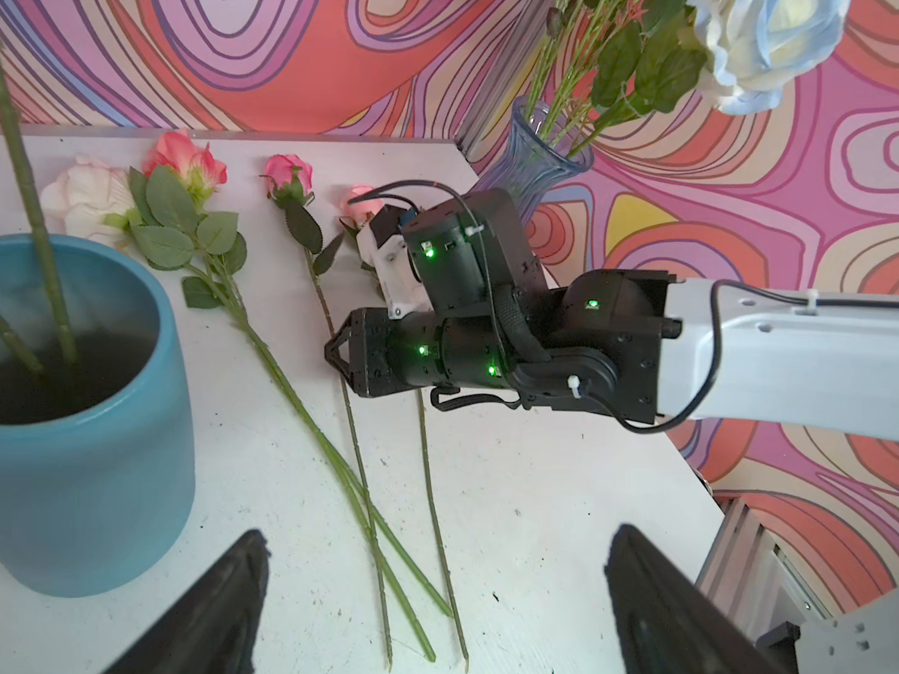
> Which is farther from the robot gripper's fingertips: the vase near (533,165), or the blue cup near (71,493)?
The vase
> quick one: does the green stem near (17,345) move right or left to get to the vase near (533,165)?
Right
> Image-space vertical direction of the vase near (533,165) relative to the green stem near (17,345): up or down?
Up
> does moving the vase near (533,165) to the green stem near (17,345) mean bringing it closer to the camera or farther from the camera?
Closer
